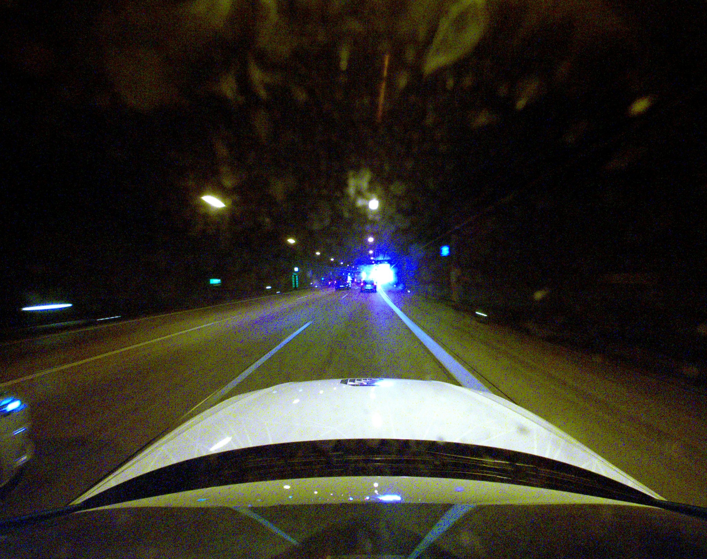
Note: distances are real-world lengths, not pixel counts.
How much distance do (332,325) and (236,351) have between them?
3521 millimetres

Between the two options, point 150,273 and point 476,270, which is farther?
point 150,273

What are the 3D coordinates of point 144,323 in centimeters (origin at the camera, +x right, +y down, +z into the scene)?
(-809, 169, 1001)

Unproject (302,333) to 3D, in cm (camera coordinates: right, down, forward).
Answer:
(-156, 156, 744)

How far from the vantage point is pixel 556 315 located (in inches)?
287

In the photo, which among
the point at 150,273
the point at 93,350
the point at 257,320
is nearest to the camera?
the point at 93,350

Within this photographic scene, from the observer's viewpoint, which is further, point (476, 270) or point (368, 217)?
point (368, 217)

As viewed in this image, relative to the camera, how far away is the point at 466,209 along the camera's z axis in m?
11.6

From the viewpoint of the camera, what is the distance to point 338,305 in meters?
15.5

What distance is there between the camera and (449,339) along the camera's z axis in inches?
256

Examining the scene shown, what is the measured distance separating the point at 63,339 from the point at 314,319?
23.4 ft

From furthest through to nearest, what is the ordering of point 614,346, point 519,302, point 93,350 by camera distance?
point 519,302 → point 93,350 → point 614,346

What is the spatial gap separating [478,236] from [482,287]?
2.26 m

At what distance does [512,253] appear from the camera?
30.4ft

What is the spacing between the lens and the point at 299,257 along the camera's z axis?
127 ft

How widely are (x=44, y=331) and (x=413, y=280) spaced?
27434 mm

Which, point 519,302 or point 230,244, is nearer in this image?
point 519,302

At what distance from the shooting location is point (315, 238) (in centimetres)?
2238

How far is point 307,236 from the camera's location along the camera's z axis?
21307 mm

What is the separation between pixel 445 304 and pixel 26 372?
561 inches

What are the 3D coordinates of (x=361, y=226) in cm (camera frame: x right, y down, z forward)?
(24, -351, 1841)

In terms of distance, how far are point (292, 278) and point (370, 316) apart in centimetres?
2907

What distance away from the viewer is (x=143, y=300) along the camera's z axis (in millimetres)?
12911
